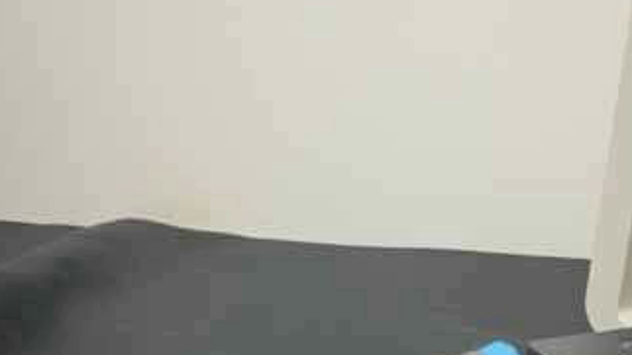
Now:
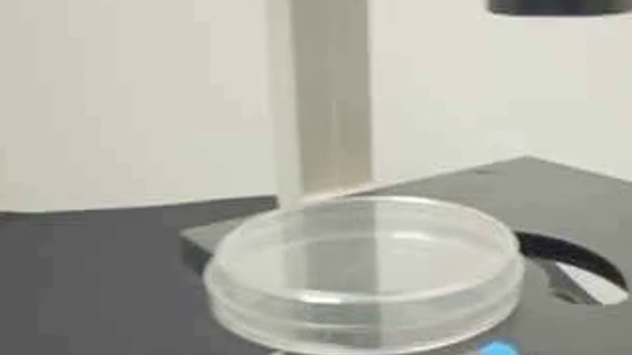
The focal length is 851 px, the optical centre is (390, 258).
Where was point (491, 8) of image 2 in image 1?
out of view
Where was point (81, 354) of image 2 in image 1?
out of view
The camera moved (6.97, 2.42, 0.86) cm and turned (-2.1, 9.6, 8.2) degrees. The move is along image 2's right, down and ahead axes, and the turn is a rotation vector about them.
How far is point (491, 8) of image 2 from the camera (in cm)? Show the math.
Match in image 1: out of view, so can't triangulate
Depth by eye: about 23.5 cm
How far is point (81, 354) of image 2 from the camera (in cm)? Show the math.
Match in image 1: out of view, so can't triangulate
Depth by eye: about 61.5 cm
